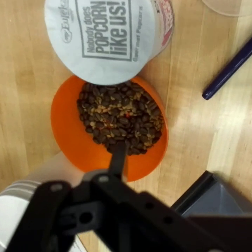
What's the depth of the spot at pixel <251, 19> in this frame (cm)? 21.4 centimetres
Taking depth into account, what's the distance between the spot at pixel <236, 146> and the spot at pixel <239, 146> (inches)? 0.1 inches
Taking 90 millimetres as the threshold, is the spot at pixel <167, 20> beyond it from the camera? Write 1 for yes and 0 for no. 1
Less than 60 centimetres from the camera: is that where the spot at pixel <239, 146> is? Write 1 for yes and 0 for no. 1
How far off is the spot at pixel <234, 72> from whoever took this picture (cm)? 22.5 centimetres
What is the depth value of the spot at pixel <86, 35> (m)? 0.183 metres
